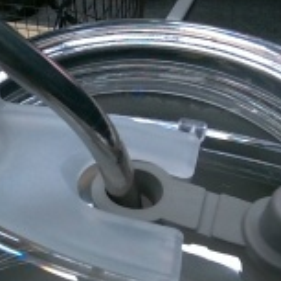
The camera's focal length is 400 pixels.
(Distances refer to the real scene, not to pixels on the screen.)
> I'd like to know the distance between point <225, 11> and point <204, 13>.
Around 0.09 meters.
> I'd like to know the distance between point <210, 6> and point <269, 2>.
Around 0.28 meters.
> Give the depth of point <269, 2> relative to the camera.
The camera is 1.98 meters from point <269, 2>.
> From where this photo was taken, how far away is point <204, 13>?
Close to 1.88 meters.
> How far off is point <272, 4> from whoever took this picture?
1.96 meters, roughly.
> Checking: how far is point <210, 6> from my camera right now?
Point <210, 6> sits about 1.93 meters away.
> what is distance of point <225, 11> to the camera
About 1.90 meters.
